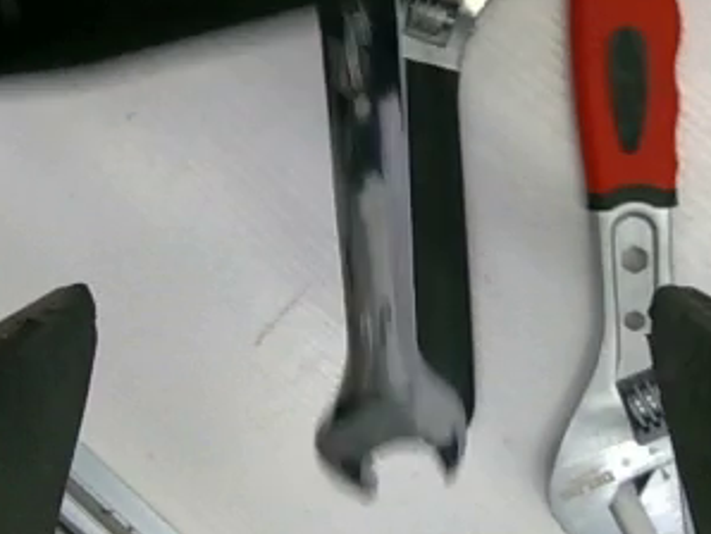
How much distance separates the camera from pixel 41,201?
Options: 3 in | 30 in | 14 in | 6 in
14 in
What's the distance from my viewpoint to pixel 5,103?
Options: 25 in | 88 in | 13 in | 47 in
13 in
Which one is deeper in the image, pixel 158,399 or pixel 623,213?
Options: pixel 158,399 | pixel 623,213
pixel 158,399
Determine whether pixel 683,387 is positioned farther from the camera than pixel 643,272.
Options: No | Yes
No
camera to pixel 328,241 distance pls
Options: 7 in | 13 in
13 in
